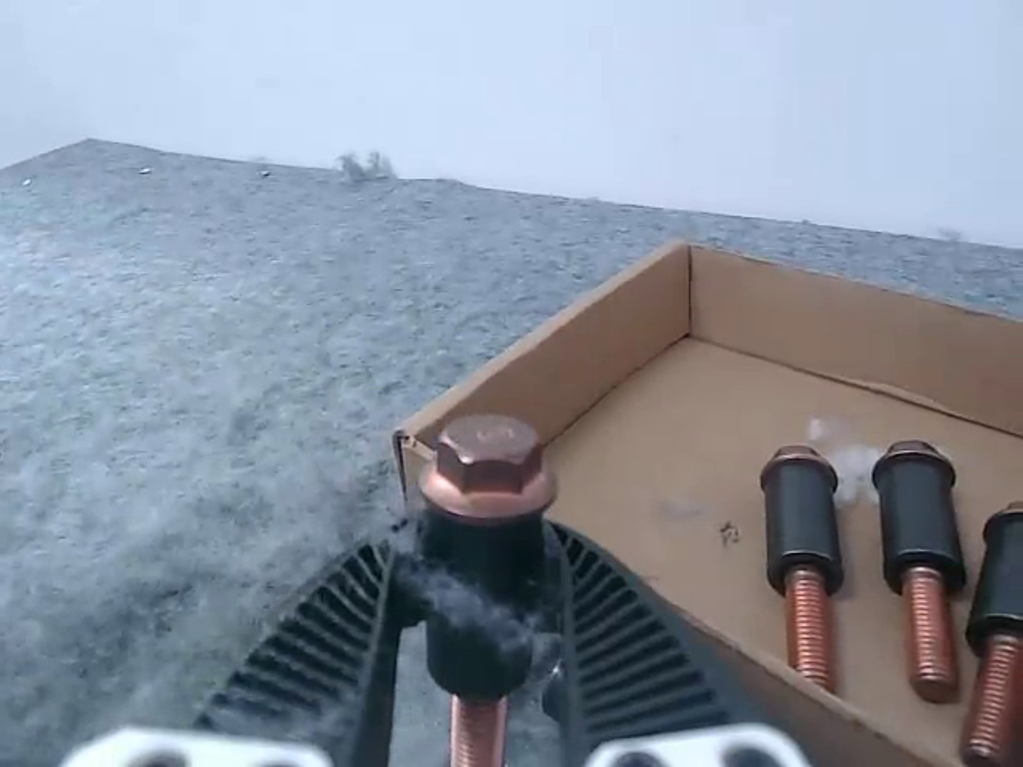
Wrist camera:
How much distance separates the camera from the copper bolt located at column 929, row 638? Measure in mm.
171 mm
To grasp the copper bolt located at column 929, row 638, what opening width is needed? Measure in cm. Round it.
1 cm
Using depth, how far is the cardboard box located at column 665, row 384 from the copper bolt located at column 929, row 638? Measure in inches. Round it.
5 in
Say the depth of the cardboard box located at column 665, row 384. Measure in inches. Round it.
11 in
